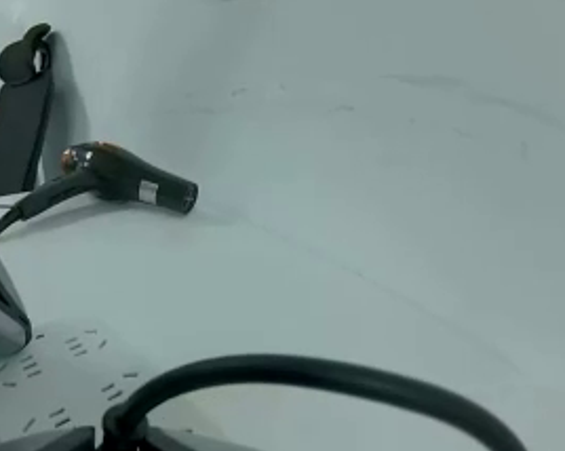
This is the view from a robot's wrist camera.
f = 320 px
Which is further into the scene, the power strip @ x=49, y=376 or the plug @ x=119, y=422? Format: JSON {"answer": "power strip"}
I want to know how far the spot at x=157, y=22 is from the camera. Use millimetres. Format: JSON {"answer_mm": 511}
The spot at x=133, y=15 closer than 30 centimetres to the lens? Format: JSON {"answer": false}
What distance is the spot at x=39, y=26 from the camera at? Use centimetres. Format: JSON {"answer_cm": 68.9}
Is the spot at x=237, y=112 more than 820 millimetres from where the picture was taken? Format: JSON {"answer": false}
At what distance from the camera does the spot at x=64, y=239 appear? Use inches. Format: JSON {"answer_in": 12.2}
